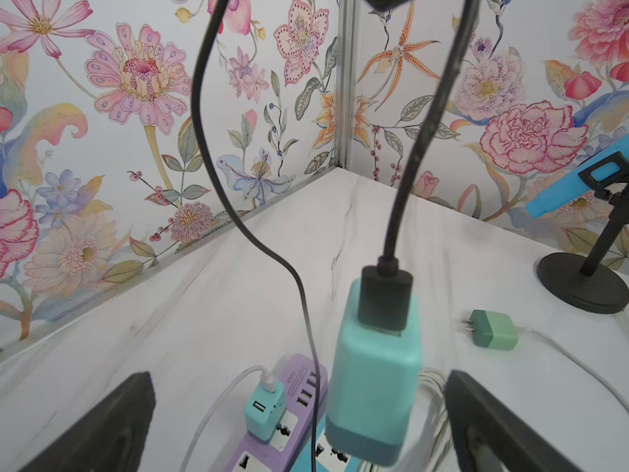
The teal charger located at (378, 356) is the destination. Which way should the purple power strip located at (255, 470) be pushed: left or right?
right
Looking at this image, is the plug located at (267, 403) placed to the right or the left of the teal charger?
left
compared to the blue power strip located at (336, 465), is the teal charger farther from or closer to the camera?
closer
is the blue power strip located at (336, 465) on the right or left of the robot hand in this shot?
right
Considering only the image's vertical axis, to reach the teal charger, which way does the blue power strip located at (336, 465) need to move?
up
